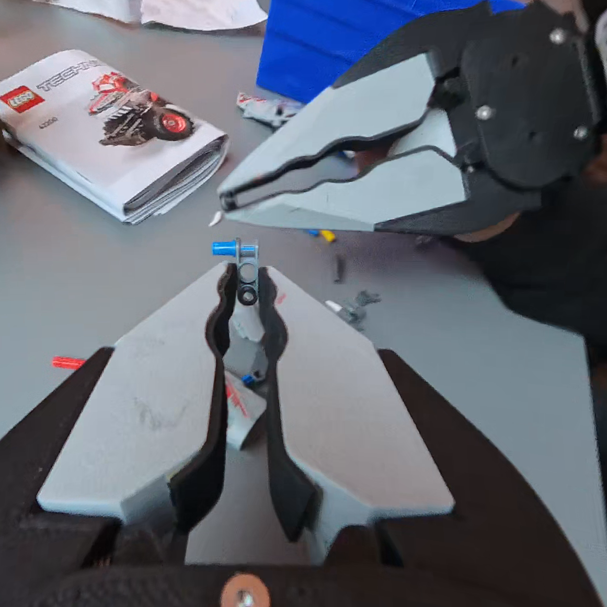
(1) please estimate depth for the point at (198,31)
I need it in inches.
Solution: 17.5in
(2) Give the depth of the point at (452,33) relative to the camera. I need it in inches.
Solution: 7.2in
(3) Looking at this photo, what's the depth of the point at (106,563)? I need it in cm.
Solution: 5.7cm
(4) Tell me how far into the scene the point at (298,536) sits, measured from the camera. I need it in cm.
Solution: 16.8cm
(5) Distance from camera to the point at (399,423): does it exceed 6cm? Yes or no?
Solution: Yes
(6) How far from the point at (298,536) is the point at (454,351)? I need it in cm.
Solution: 15.6cm
